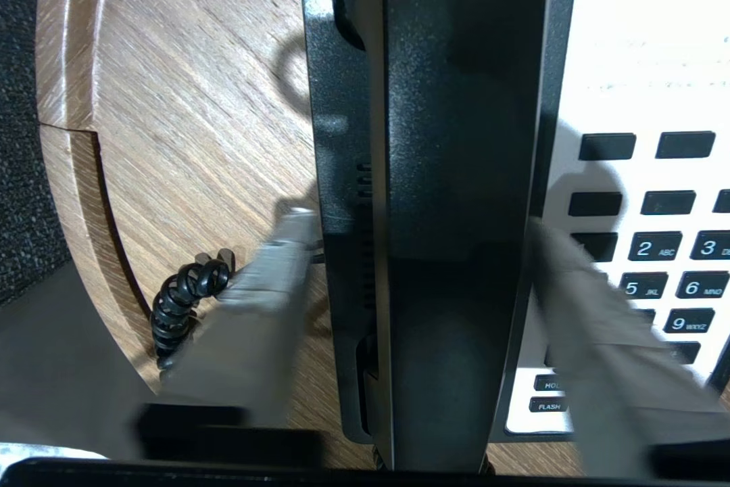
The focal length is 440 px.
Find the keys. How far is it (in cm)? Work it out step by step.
Pixel: (662, 249)
Edge pixels: (630, 246), (678, 246)
Span in the image = 678 − 630 = 48 px
Real span ≈ 1.5 cm
Depth = focal length × real span / span in the image = 440 × 1.5 / 48 = 13.8 cm
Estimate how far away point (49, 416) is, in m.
0.305
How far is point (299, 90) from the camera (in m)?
0.163
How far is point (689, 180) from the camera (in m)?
0.130
